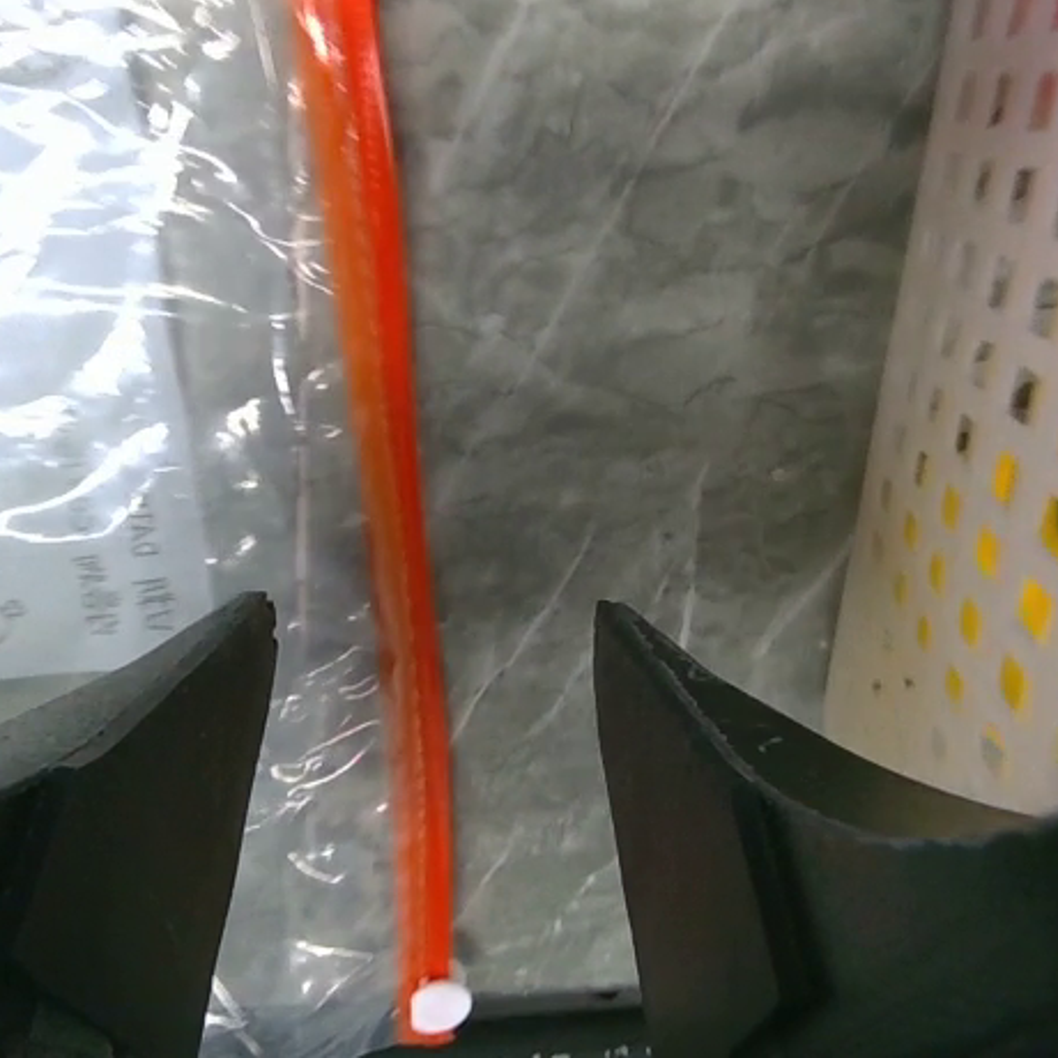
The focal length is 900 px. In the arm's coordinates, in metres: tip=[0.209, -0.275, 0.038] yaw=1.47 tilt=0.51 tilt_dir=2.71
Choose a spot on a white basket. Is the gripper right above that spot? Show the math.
White basket: at (1020, 665)
Spot straight below the gripper: (415, 550)
Gap right in the image: about 0.060 m
Gap up in the image: about 0.019 m, after correcting for the viewing angle (in raw pixels, the point is below the landing spot)
Image right, in the arm's axes = (cos(yaw), sin(yaw)) = (cos(1.47), sin(1.47)) = (0.101, 0.995)
Image up, in the arm's axes = (-sin(yaw), cos(yaw)) = (-0.995, 0.101)
Move = gap right * image right + gap up * image up = 0.060 * (0.101, 0.995) + 0.019 * (-0.995, 0.101) = (-0.013, 0.062) m
New position = tip + move = (0.209, -0.275) + (-0.013, 0.062) = (0.196, -0.213) m
Distance to move = sqrt((-0.013)^2 + 0.062^2) = 0.063 m
Lined up (within 0.02 m)? 0.063 >= 0.02, so no
